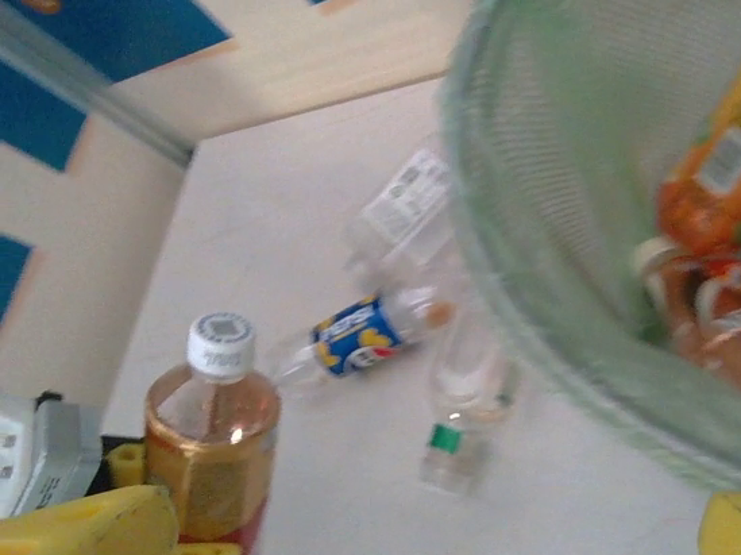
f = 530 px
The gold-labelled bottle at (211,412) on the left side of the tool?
Yes
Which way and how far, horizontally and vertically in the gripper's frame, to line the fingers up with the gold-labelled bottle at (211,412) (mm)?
Left: 108 millimetres and down: 80 millimetres
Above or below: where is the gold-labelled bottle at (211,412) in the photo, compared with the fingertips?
Above
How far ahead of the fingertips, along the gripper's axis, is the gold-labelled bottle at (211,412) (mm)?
Around 138 millimetres
